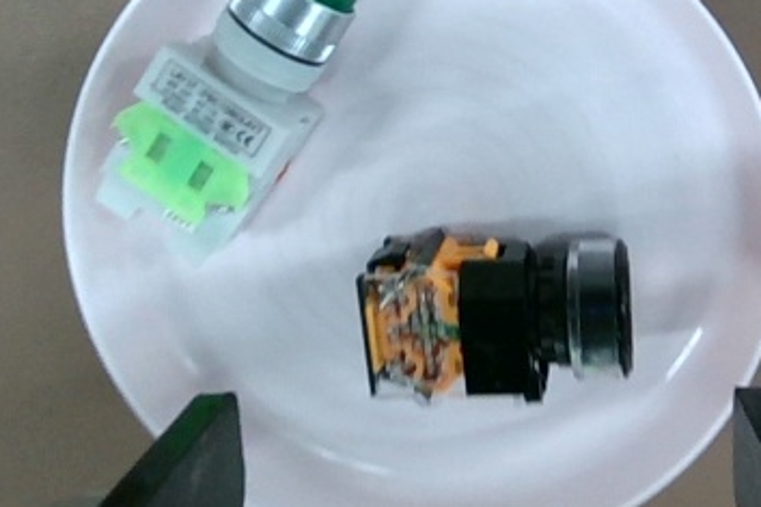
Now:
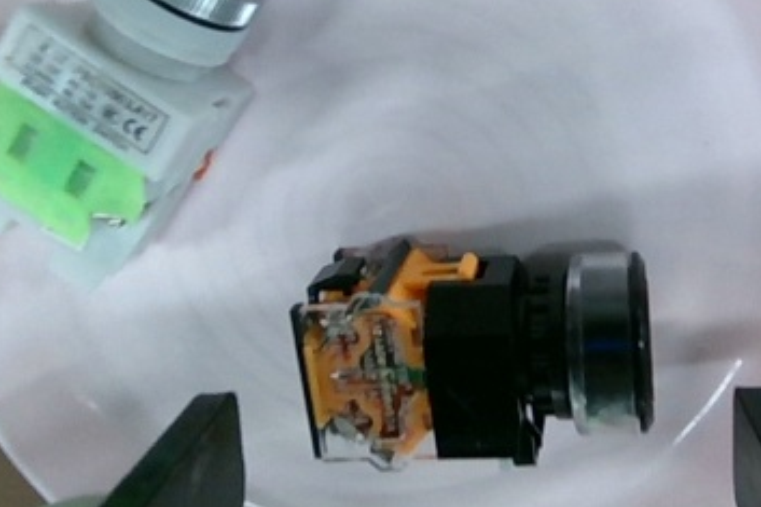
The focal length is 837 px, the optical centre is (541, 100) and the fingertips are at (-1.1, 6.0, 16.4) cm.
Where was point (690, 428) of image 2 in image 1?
[666, 379]
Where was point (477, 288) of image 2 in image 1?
[498, 264]
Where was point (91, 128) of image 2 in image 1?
[212, 137]
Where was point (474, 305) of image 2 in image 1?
[496, 277]
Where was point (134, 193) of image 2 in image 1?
[241, 186]
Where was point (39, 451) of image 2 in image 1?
[146, 393]
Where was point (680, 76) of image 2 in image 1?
[655, 104]
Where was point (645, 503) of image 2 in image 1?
[628, 438]
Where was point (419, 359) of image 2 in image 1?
[454, 317]
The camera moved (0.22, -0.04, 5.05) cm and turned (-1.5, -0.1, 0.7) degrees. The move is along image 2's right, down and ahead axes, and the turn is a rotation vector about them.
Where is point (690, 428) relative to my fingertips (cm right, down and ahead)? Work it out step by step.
In image 1: (666, 379)
Lens distortion: small
Corrected for the turn = (666, 379) rotated by (1.5, 0.1, -0.7) degrees = (670, 353)
Disparity in y = 353 - 428 = -75 px
Pixels from centre = 353 - 100 = 253 px
Depth = (focal length * move down - pixels from centre * move ahead) / disparity = (837 * (-0.04) - 253 * 5.05) / (-75) = (-33.48 - 1277.65) / (-75) = -1311.13 / (-75) = 17.5 cm
Right of the camera = (x - centre x) * depth / focal length = (690 - 541) * 17.5 / 837 = 3.1 cm
Down from the camera = (y - centre y) * depth / focal length = (428 - 100) * 17.5 / 837 = 6.9 cm
Offset = (right, down, depth) - fingertips = (3.1, 6.9, 17.5) - (-1.1, 6.0, 16.4) = (4.2, 0.9, 1.1) cm
Between the fingers? maybe
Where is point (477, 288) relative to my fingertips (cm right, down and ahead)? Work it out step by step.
In image 1: (498, 264)
Lens distortion: small
Corrected for the turn = (498, 264) rotated by (1.5, 0.1, -0.7) degrees = (502, 242)
Disparity in y = 242 - 288 = -46 px
Pixels from centre = 242 - 100 = 142 px
Depth = (focal length * move down - pixels from centre * move ahead) / disparity = (837 * (-0.04) - 142 * 5.05) / (-46) = (-33.48 - 717.1) / (-46) = -750.58 / (-46) = 16.3 cm
Right of the camera = (x - centre x) * depth / focal length = (477 - 541) * 16.3 / 837 = -1.2 cm
Down from the camera = (y - centre y) * depth / focal length = (288 - 100) * 16.3 / 837 = 3.7 cm
Offset = (right, down, depth) - fingertips = (-1.2, 3.7, 16.3) - (-1.1, 6.0, 16.4) = (-0.1, -2.3, -0.1) cm
Between the fingers? no
